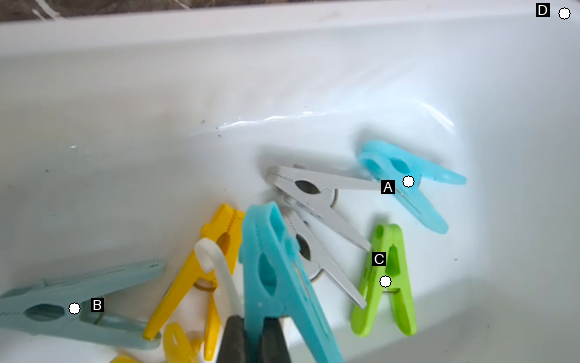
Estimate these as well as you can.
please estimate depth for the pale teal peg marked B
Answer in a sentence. Along the camera's viewing axis, the pale teal peg marked B is 0.096 metres out.
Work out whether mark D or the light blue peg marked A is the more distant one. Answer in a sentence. Between the light blue peg marked A and mark D, the one that lies farther from the camera is the light blue peg marked A.
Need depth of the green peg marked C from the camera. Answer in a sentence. The green peg marked C appears at a camera distance of 0.145 metres.
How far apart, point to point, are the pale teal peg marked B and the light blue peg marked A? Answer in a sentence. A string stretched from the pale teal peg marked B to the light blue peg marked A would measure 0.144 metres.
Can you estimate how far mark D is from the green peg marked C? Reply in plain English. Straight-line distance, the green peg marked C to mark D: 0.108 metres.
